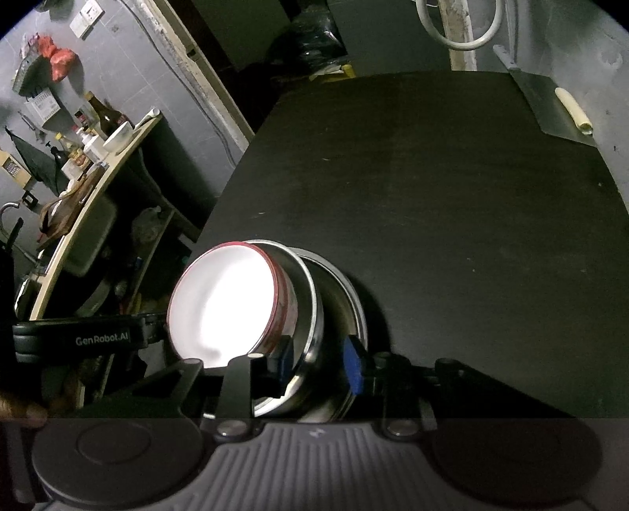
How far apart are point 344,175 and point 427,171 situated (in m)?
0.090

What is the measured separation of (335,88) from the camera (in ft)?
1.404

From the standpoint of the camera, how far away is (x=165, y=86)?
2.298ft

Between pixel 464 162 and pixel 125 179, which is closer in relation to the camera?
pixel 464 162

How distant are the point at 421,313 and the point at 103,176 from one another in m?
0.975

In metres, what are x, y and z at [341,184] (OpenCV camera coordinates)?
(0.022, -0.096, 0.301)

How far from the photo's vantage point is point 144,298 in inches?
41.03

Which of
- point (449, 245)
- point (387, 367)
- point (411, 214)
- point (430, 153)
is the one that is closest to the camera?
point (387, 367)

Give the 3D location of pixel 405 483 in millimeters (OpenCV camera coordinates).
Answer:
(14, 36, 39)

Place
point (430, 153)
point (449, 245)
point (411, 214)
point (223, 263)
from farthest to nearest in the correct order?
point (430, 153), point (411, 214), point (449, 245), point (223, 263)

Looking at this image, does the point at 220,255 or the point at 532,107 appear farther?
the point at 532,107

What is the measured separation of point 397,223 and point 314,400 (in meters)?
0.168

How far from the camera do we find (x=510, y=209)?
21.8 cm

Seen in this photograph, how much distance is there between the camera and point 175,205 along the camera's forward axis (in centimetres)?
116.2

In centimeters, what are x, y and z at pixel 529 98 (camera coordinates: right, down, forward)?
(29.1, -24.5, 27.1)

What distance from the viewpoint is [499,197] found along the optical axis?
0.227 m

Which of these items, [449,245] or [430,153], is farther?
[430,153]

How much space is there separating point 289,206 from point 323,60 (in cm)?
147.9

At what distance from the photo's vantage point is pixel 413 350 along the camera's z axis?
196 millimetres

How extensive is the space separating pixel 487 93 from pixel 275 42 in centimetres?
154.2

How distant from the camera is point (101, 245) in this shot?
79.3cm

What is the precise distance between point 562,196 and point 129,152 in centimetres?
105.3

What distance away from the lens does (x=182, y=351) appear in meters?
0.151
